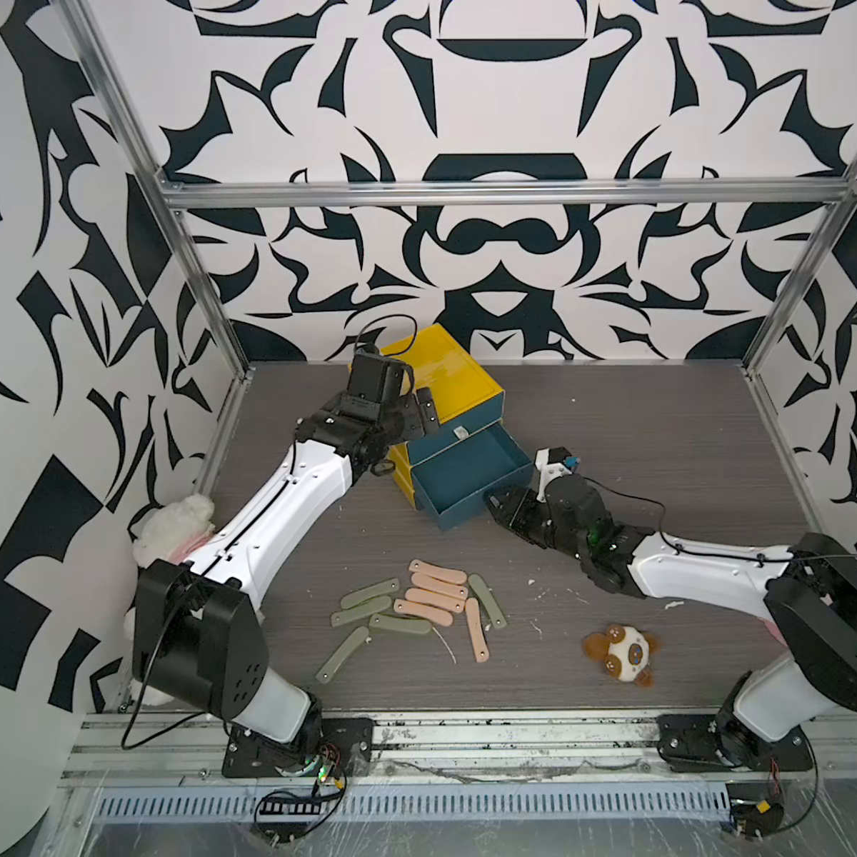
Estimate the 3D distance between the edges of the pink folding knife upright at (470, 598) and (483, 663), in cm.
9.8
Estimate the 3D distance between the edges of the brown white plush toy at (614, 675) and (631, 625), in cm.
7.6
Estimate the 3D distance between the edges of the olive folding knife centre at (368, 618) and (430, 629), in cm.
10.0
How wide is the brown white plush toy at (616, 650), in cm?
10.2
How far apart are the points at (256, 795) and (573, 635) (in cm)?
49.4
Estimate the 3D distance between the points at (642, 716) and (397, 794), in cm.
36.0
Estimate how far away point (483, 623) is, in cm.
86.3
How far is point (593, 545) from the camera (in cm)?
68.3
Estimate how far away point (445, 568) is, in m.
0.915
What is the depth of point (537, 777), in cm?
73.5
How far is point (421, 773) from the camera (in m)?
0.737
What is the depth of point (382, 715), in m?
0.785
